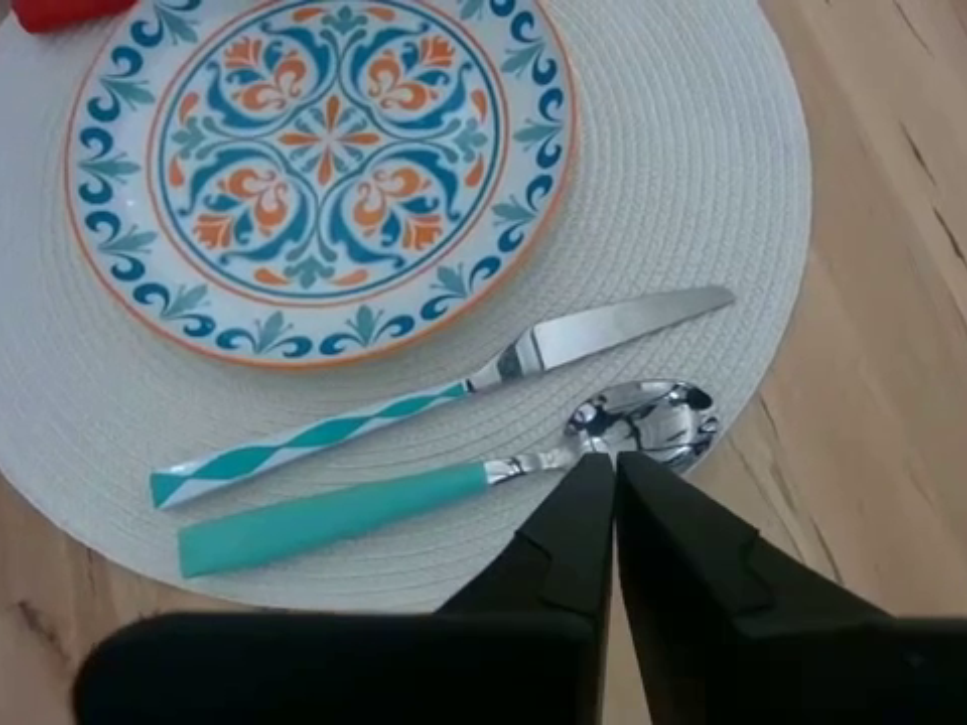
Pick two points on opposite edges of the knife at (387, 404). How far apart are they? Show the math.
True span: about 22.0 cm
Edges: (151, 492), (709, 286)
Apparent span = sqrt((709 - 151)^2 + (492 - 286)^2) = 595 px
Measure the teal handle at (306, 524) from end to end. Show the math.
True span: about 10.8 cm
Edges: (180, 556), (487, 480)
Apparent span = sqrt((487 - 180)^2 + (556 - 480)^2) = 316 px
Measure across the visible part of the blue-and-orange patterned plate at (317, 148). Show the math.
True span: about 19.6 cm
Edges: (67, 183), (563, 183)
Apparent span = 563 - 67 = 496 px
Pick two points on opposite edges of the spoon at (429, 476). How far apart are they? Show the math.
True span: about 18.9 cm
Edges: (179, 532), (714, 414)
Apparent span = sqrt((714 - 179)^2 + (532 - 414)^2) = 548 px
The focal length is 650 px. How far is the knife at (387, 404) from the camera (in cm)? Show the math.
Distance from the camera = focal length * true span / apparent span = 650 * 22.0 / 595 = 24.0 cm
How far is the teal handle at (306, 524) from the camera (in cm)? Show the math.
Distance from the camera = focal length * true span / apparent span = 650 * 10.8 / 316 = 22.2 cm
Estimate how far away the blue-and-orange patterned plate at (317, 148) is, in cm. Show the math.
Distance from the camera = focal length * true span / apparent span = 650 * 19.6 / 496 = 25.7 cm
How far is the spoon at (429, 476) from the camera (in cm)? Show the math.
Distance from the camera = focal length * true span / apparent span = 650 * 18.9 / 548 = 22.4 cm
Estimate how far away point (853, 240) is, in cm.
25.9
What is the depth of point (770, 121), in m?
0.271
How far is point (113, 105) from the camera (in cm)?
26.7
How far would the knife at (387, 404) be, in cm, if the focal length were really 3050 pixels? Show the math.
Distance from the camera = focal length * true span / apparent span = 3050 * 22.0 / 595 = 112.8 cm
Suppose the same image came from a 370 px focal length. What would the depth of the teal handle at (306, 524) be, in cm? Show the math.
Distance from the camera = focal length * true span / apparent span = 370 * 10.8 / 316 = 12.6 cm
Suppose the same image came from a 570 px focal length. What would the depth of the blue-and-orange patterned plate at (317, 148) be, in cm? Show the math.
Distance from the camera = focal length * true span / apparent span = 570 * 19.6 / 496 = 22.5 cm
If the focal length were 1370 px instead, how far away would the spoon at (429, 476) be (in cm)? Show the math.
Distance from the camera = focal length * true span / apparent span = 1370 * 18.9 / 548 = 47.2 cm
